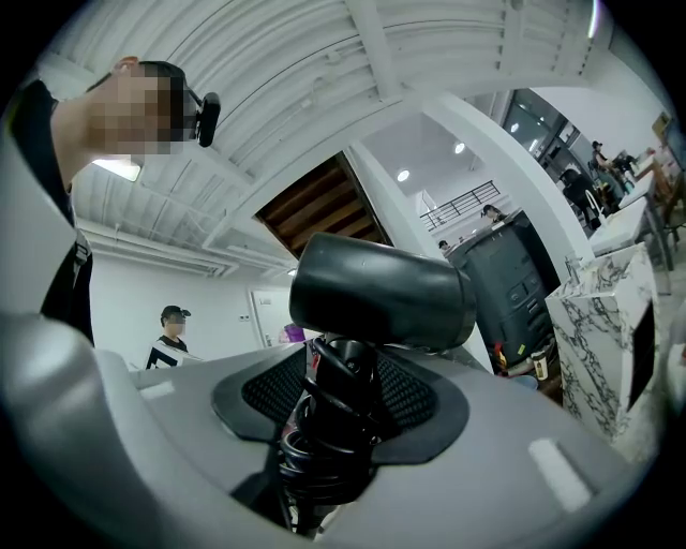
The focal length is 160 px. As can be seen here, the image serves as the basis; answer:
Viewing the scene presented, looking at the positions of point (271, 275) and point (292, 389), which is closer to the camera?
point (292, 389)

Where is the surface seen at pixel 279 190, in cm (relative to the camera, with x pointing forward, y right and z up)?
(159.9, -67.4, 85.4)

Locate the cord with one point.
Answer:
(321, 451)

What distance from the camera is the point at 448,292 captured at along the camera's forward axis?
82 mm

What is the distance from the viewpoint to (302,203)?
1961 millimetres

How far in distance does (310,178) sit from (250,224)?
37.39 inches

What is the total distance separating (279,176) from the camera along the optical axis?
1.446 metres

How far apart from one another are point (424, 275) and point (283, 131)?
1.868 m

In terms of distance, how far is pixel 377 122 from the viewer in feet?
4.017

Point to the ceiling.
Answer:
[321,64]

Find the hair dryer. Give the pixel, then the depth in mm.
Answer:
(381,292), 82 mm

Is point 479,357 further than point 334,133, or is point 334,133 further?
point 334,133

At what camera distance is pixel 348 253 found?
3.57 inches

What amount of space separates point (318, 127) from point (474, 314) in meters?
1.840

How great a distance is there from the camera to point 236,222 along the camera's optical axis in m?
1.728

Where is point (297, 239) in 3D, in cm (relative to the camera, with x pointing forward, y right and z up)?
(228.3, -63.6, 42.3)

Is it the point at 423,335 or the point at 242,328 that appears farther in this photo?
the point at 242,328

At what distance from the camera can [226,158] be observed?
1217mm

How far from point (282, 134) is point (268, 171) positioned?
15.43 inches

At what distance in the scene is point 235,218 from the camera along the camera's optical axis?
1.660 meters
